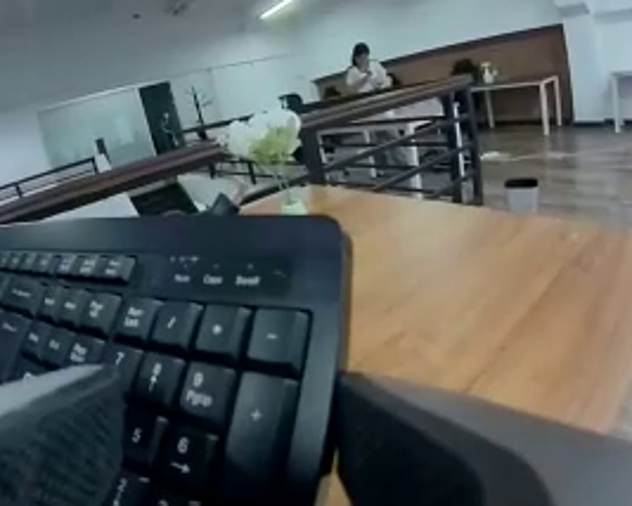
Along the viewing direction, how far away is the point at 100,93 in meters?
4.72

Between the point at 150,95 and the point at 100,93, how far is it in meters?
0.87

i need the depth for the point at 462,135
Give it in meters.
2.29

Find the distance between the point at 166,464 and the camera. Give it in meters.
0.09

